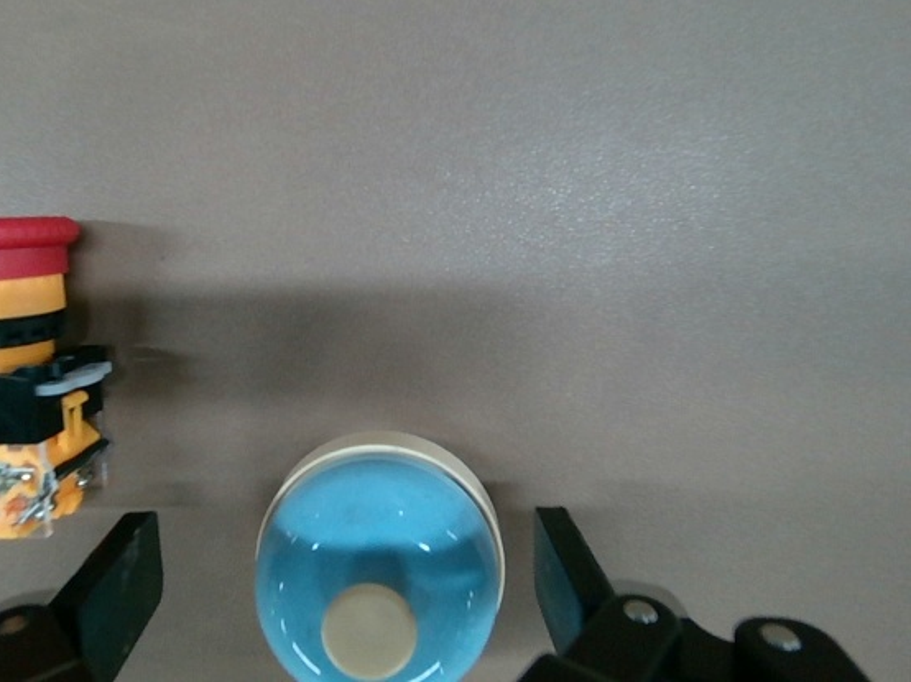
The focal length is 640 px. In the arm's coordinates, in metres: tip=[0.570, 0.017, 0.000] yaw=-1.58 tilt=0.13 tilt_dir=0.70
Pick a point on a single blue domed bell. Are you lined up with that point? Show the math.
Single blue domed bell: at (377, 557)
Where the gripper would land: (346, 521)
Error right in the image ≈ 0.010 m
Error up in the image ≈ 0.002 m
Image right, in the arm's axes = (cos(yaw), sin(yaw)) = (cos(-1.58), sin(-1.58)) = (-0.009, -1.000)
Image up, in the arm's axes = (-sin(yaw), cos(yaw)) = (1.000, -0.009)
Move = error right × image right + error up × image up = 0.010 × (-0.009, -1.000) + 0.002 × (1.000, -0.009) = (0.002, -0.010) m
Target = tip + move = (0.570, 0.017) + (0.002, -0.010) = (0.572, 0.007) m
Length of the move = √(0.002² + (-0.010)²) = 0.010 m
Lined up (within 0.02 m)? 0.010 < 0.02, so yes
